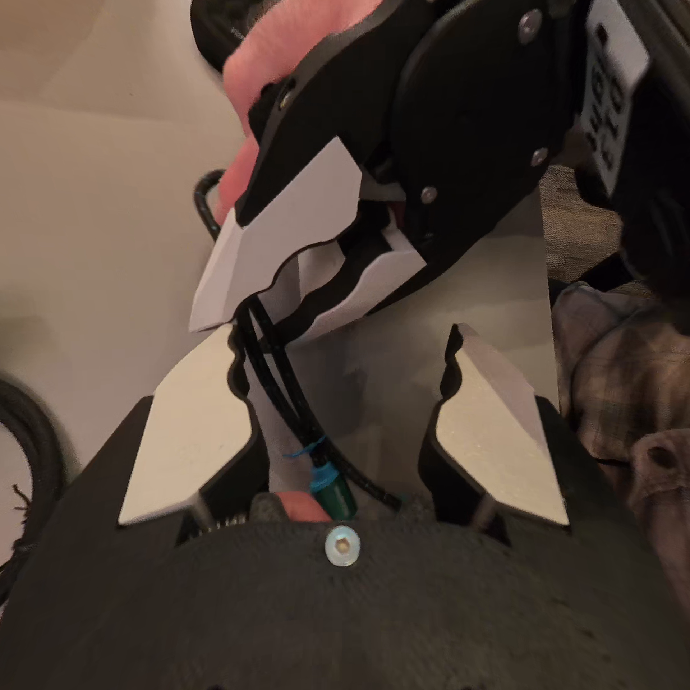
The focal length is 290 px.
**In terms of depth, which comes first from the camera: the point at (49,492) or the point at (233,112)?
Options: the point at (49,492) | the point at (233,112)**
the point at (49,492)

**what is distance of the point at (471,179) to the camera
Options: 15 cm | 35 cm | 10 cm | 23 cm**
10 cm

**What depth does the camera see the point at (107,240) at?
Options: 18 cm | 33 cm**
18 cm

